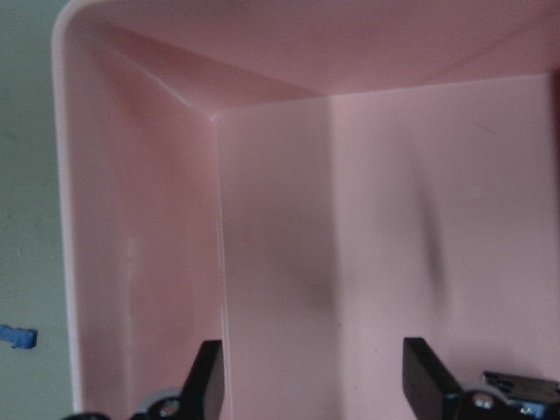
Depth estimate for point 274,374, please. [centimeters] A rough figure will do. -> about 20 cm
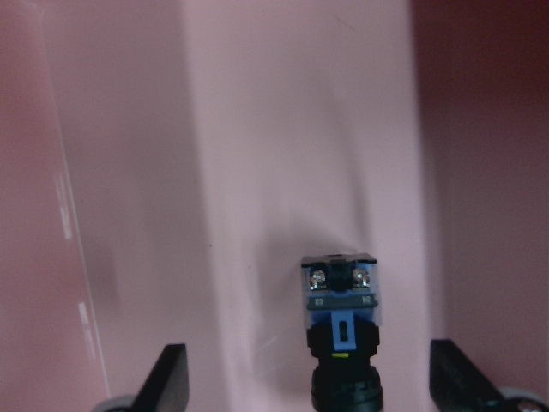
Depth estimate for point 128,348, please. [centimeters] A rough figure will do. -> about 19 cm
